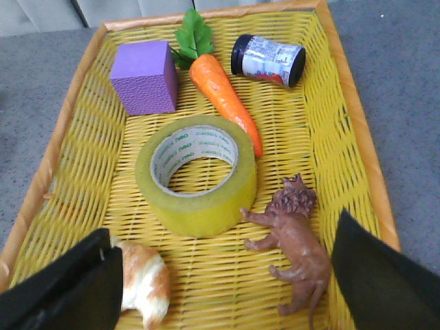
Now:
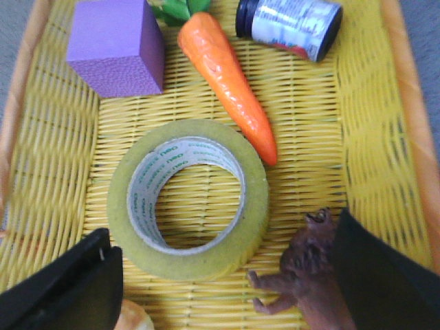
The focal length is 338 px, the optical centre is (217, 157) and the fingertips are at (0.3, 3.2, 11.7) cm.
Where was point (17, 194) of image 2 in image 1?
[61, 172]
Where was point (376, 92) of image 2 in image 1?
[329, 96]
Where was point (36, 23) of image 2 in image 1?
[89, 56]
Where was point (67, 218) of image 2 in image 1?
[96, 197]
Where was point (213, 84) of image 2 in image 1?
[214, 99]
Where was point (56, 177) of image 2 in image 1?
[91, 165]
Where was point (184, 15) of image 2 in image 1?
[194, 56]
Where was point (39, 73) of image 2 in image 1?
[86, 91]
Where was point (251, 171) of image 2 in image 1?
[242, 144]
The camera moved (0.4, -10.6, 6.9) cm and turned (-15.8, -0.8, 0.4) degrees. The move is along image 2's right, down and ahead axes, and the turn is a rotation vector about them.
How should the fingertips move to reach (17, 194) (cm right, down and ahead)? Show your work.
Match in image 1: (61, 172)
Lens distortion: small
With the camera's turn undone = (61, 172) rotated by (15.8, 0.8, -0.4) degrees = (63, 79)
Parallax in y = 79 − 194 = -115 px
Pixels from centre = 79 − 157 = -78 px
Depth = (focal length × move down − pixels from centre × move ahead) ÷ parallax = (338 × (-10.6) − (-78) × 6.9) ÷ (-115) = (-3582.8 − (-538.2)) ÷ (-115) = -3044.6 ÷ (-115) = 26.5 cm
Right of the camera = (x − centre x) × depth ÷ focal length = (17 − 217) × 26.5 ÷ 338 = -15.7 cm
Down from the camera = (y − centre y) × depth ÷ focal length = (194 − 157) × 26.5 ÷ 338 = 2.9 cm
From the fingertips = (right, down, depth) − fingertips = (-15.7, 2.9, 26.5) − (0.3, 3.2, 11.7) = (-16.0, -0.3, 14.8) cm
If I closed now, would that point be between the fingertips? no
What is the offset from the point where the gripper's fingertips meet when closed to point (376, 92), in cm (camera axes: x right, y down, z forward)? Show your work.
Match in image 1: (329, 96)
Lens distortion: small
With the camera's turn undone = (329, 96) rotated by (15.8, 0.8, -0.4) degrees = (345, -10)
Parallax in y = -10 − 92 = -102 px
Pixels from centre = -10 − 157 = -167 px
Depth = (focal length × move down − pixels from centre × move ahead) ÷ parallax = (338 × (-10.6) − (-167) × 6.9) ÷ (-102) = (-3582.8 − (-1152.3)) ÷ (-102) = -2430.5 ÷ (-102) = 23.8 cm
Right of the camera = (x − centre x) × depth ÷ focal length = (376 − 217) × 23.8 ÷ 338 = 11.2 cm
Down from the camera = (y − centre y) × depth ÷ focal length = (92 − 157) × 23.8 ÷ 338 = -4.6 cm
From the fingertips = (right, down, depth) − fingertips = (11.2, -4.6, 23.8) − (0.3, 3.2, 11.7) = (10.9, -7.8, 12.1) cm
If I closed now, would that point be between the fingertips? no
